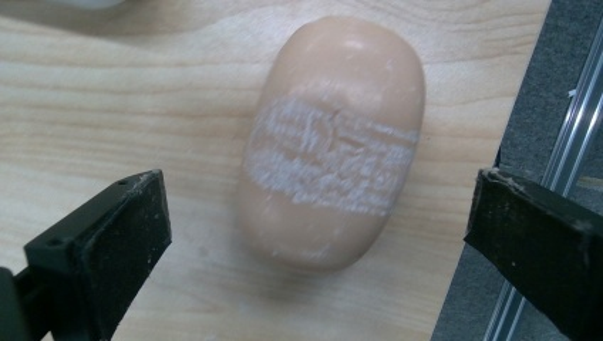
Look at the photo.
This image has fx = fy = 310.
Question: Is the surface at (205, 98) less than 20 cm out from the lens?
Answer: Yes

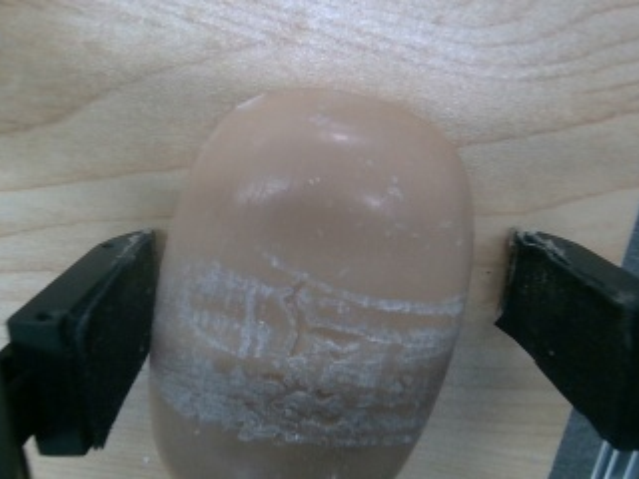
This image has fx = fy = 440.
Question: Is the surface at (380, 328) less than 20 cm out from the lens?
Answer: Yes

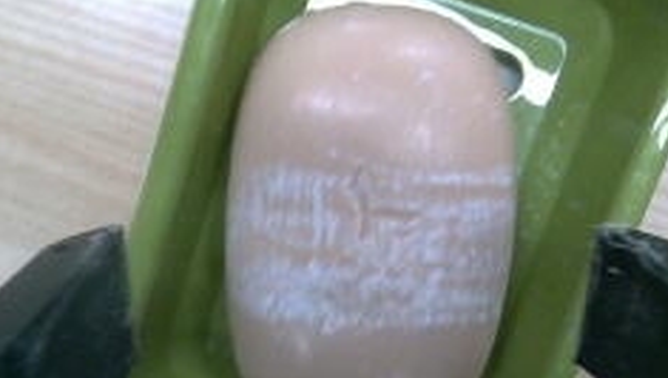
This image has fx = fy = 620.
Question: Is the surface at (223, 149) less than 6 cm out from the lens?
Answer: No

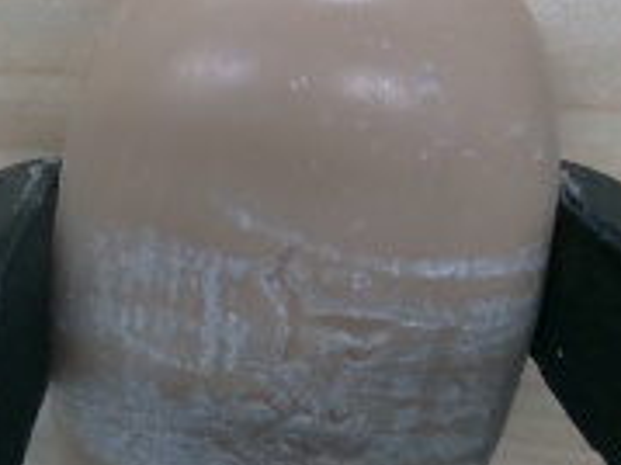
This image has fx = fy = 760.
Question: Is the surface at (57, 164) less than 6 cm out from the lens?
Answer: No

